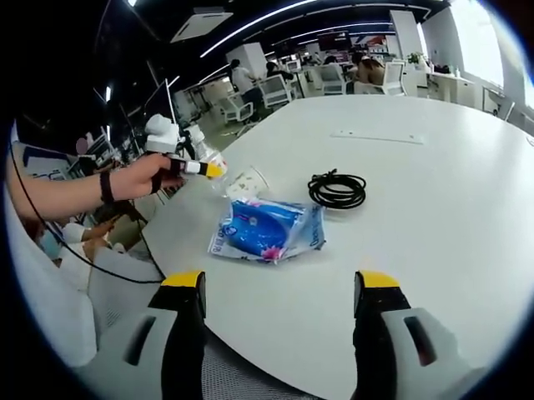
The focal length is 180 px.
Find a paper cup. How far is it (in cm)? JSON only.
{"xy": [249, 183], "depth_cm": 36.1}
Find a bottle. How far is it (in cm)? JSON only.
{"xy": [206, 153], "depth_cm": 37.6}
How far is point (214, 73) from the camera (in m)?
4.021
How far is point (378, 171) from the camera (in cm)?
33.2
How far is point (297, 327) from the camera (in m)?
0.173
